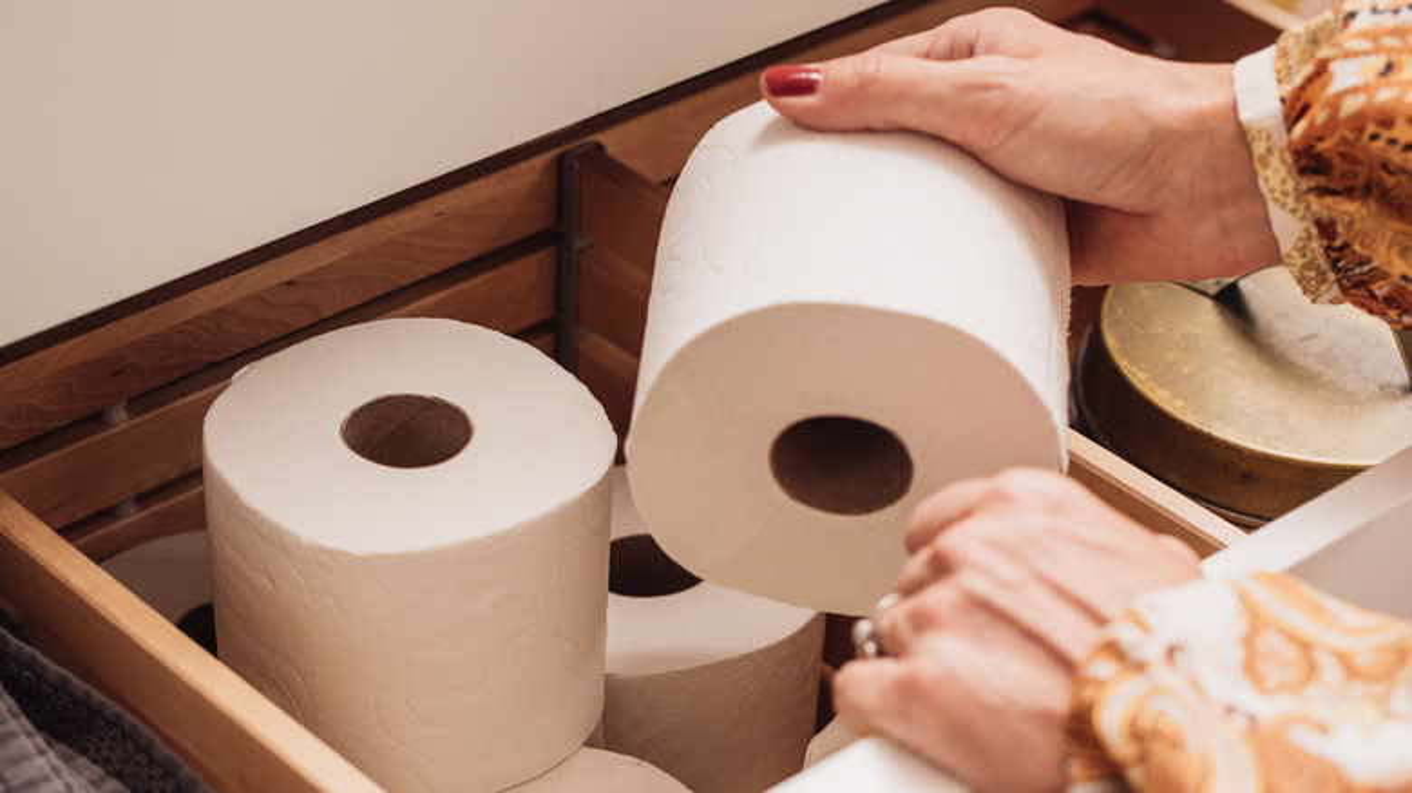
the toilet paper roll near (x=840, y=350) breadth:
0.126 meters
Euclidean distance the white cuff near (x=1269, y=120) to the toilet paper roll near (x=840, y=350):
0.163 meters
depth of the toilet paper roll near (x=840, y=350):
0.610 meters
